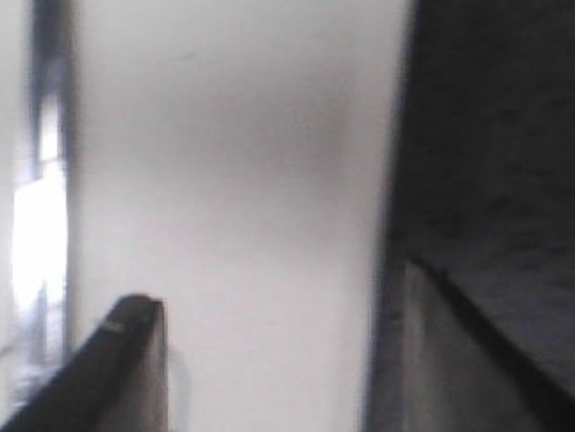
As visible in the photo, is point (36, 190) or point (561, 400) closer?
point (561, 400)

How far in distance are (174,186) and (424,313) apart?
0.096 metres

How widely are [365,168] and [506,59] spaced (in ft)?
0.125

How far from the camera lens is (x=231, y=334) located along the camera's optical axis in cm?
20.2

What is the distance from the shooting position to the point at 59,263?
19.8 centimetres

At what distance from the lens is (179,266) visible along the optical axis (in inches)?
7.80

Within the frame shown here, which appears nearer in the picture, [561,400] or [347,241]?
[561,400]

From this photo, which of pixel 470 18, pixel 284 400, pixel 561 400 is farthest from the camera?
pixel 284 400

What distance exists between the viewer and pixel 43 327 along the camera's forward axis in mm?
202

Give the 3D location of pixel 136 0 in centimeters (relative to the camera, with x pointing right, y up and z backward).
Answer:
(-3.2, 4.6, -18.3)

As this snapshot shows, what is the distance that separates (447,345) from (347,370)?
10.6 centimetres

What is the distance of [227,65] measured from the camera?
18.6 cm

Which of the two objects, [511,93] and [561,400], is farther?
[511,93]

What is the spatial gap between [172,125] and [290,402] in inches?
2.68

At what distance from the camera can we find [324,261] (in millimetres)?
197

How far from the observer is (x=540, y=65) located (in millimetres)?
187

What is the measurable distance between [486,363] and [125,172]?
11.7 centimetres

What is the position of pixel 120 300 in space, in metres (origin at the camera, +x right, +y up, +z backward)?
(-0.036, -0.018, -0.195)

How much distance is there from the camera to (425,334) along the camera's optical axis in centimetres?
10.6

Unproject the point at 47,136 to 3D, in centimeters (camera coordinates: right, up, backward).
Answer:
(-5.3, 1.7, -19.1)

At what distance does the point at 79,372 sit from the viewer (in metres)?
0.093

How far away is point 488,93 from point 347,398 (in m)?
0.075

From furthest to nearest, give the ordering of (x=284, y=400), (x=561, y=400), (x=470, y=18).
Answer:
(x=284, y=400), (x=470, y=18), (x=561, y=400)
